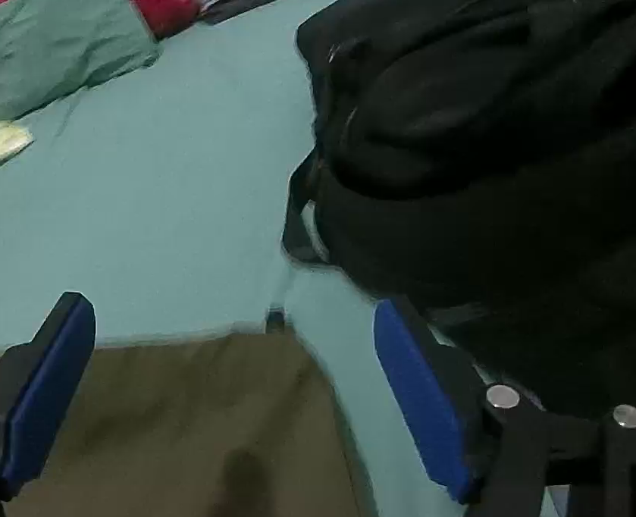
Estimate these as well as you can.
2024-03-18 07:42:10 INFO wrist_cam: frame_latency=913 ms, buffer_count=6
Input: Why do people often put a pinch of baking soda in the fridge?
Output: An open container of baking soda helps absorb unwanted smells in the fridge.
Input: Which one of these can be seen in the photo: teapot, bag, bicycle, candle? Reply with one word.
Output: Bag
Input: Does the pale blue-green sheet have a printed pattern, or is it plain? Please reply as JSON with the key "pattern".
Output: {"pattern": "plain"}
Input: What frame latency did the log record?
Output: The log recorded a frame latency of 913 ms.
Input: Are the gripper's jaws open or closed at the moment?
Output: Wide open
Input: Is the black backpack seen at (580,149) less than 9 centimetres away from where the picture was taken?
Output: Nope.
